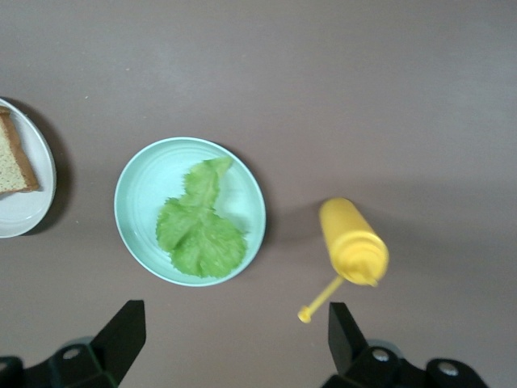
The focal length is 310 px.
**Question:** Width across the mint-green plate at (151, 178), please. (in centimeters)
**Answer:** 20.0

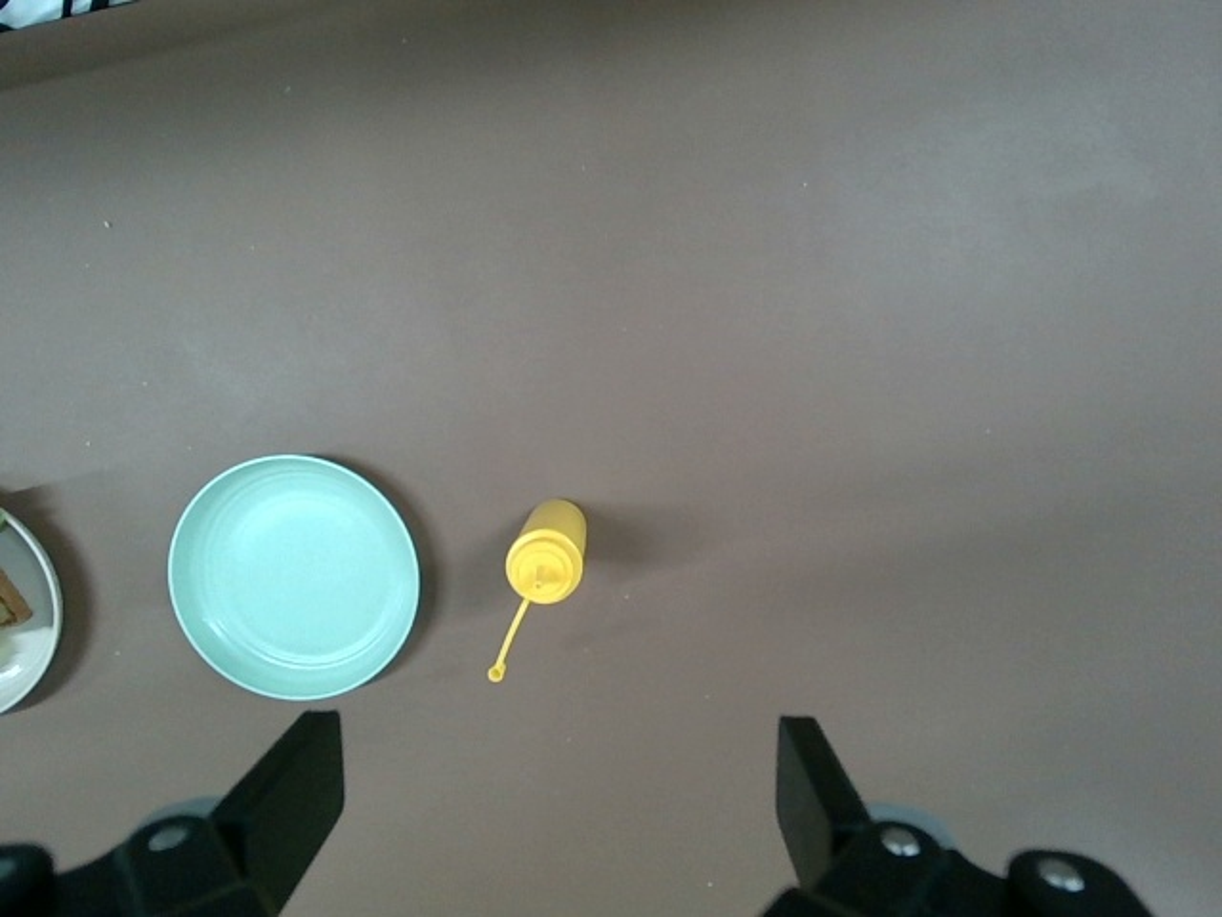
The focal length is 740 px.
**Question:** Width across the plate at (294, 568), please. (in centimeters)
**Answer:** 19.7

